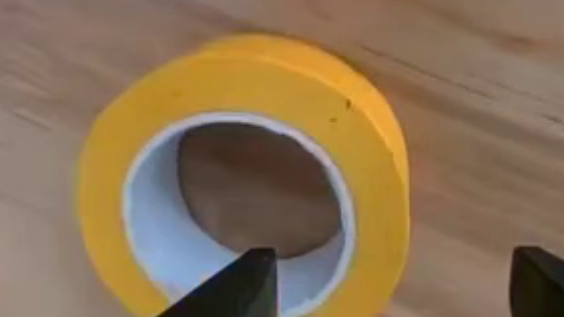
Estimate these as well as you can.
<question>For this image, is point (35, 301) less than 7 cm away from the camera? True or false?</question>
<answer>False</answer>
<question>Point to a yellow tape roll. Don't guess: give "NOT_FOUND" if it isn't shown.</question>
<answer>(251, 191)</answer>
<question>Please tell me the depth of point (33, 309) as seen from the camera.</question>
<answer>16.4 cm</answer>
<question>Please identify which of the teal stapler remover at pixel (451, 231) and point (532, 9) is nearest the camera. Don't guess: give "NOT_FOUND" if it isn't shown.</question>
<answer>NOT_FOUND</answer>
